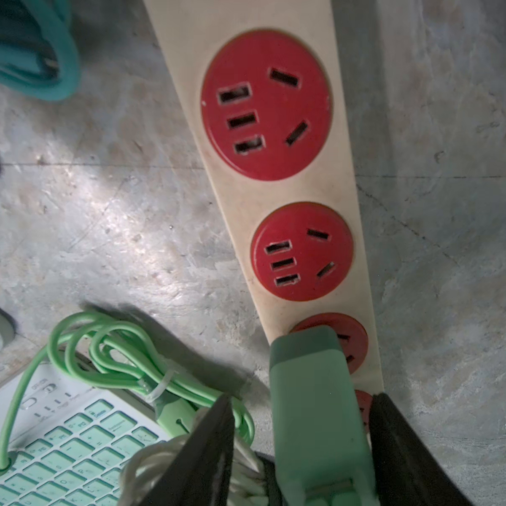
| side offset from the jaws to the green charger | right: 6 mm |
| side offset from the jaws to the beige power strip | left: 2 mm |
| side offset from the jaws to the green keyboard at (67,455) | left: 142 mm |
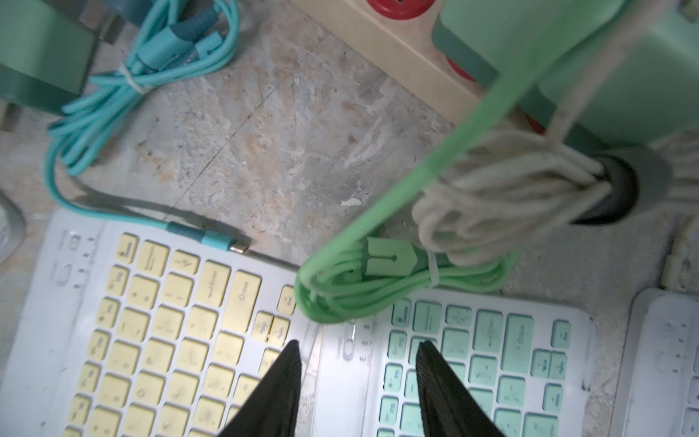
| side offset from the jaws to the green-keyed keyboard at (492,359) | right: 74 mm |
